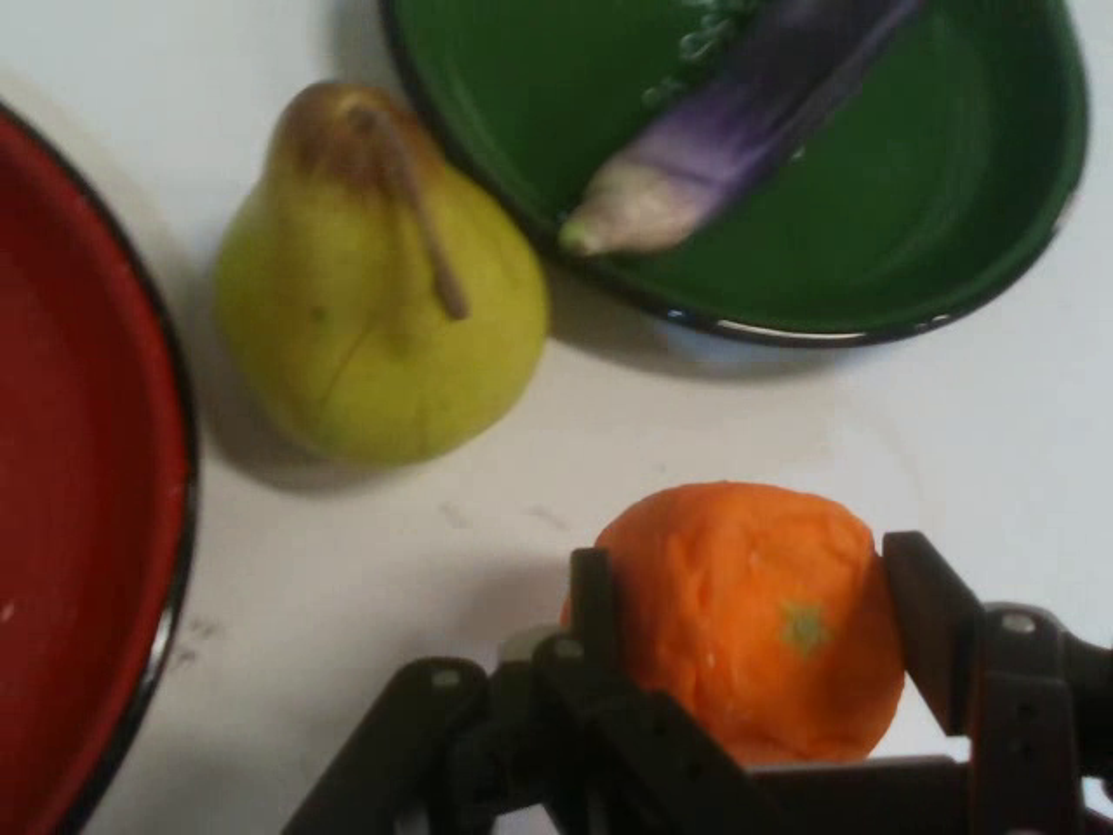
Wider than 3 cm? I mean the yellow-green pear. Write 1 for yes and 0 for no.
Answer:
1
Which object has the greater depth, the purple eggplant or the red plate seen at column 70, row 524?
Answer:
the purple eggplant
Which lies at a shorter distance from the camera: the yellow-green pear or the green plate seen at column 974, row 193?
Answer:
the yellow-green pear
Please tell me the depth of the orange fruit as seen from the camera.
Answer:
approximately 16.0 cm
